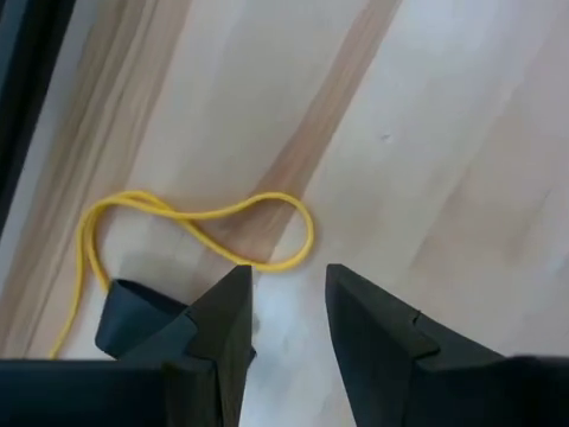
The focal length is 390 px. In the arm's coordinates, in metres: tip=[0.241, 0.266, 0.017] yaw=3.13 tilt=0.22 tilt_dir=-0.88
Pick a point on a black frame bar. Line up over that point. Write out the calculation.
Black frame bar: at (10, 31)
Where the gripper would land: (298, 258)
Error right in the image ~ -0.085 m
Error up in the image ~ 0.073 m
Image right, in the arm's axes = (cos(yaw), sin(yaw)) = (cos(3.13), sin(3.13)) = (-1.000, 0.012)
Image up, in the arm's axes = (-sin(yaw), cos(yaw)) = (-0.012, -1.000)
Move = error right * image right + error up * image up = -0.085 * (-1.000, 0.012) + 0.073 * (-0.012, -1.000) = (0.084, -0.074) m
New position = tip + move = (0.241, 0.266) + (0.084, -0.074) = (0.325, 0.192) m
Distance to move = sqrt(0.084**2 + (-0.074)**2) = 0.112 m
Already lined up (within 0.02 m)? 0.112 >= 0.02, so no
